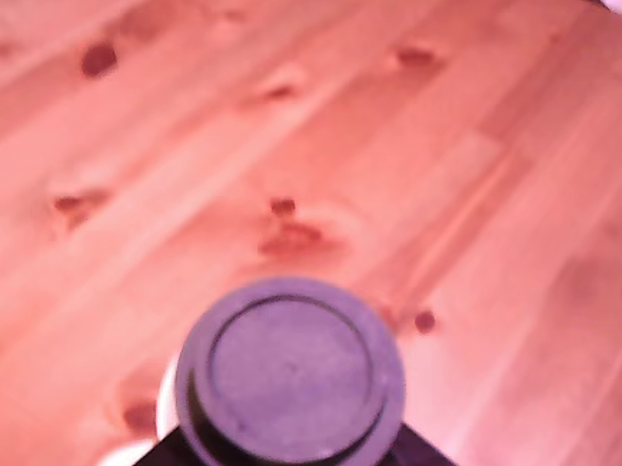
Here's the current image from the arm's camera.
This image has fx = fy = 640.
Q1. Along the viewing direction, how far away is the blackish-brown capsule at x=290, y=380?
a) 9.6 centimetres
b) 6.5 centimetres
A1. a

Q2. From the camera, how far is point x=57, y=359?
a) 31.7 centimetres
b) 44.9 centimetres
A2. a

Q3. which is deeper point x=90, y=42 or point x=3, y=299
a) point x=3, y=299
b) point x=90, y=42
A3. b

Q4. What distance separates point x=19, y=142 from the camera?
a) 19.6 centimetres
b) 28.7 centimetres
c) 42.0 centimetres
d) 61.5 centimetres
A4. c

Q5. The blackish-brown capsule at x=290, y=380 from point x=566, y=85, distance?
a) 45.0 centimetres
b) 75.9 centimetres
A5. a

Q6. what is distance of point x=448, y=338 to the camera
a) 8.9 centimetres
b) 4.6 centimetres
c) 33.9 centimetres
d) 17.4 centimetres
A6. c

